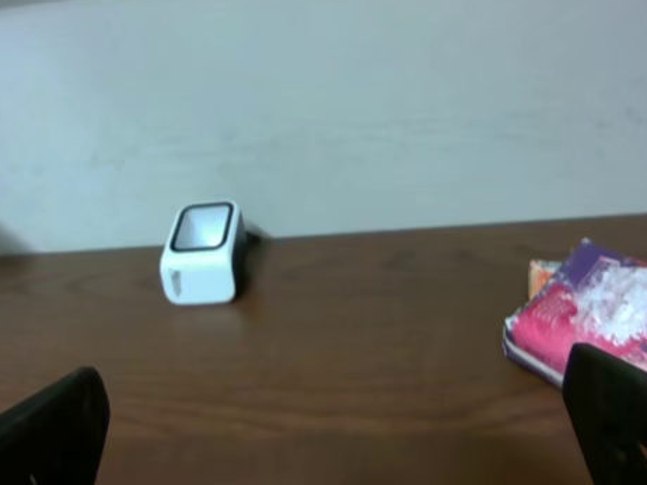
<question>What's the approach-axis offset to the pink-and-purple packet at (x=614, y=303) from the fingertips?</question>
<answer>22.2cm</answer>
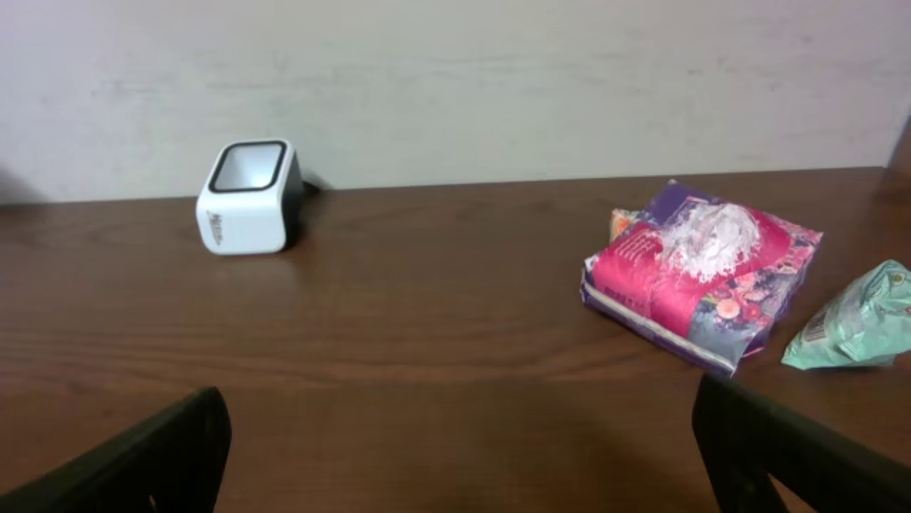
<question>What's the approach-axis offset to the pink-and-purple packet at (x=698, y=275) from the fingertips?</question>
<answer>20.6cm</answer>
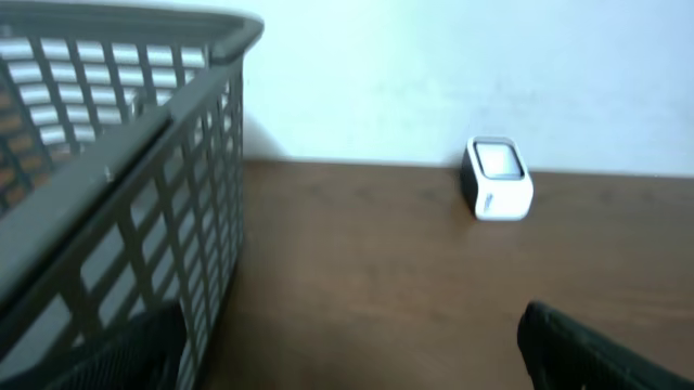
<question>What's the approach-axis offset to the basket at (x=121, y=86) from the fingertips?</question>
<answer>31.3cm</answer>
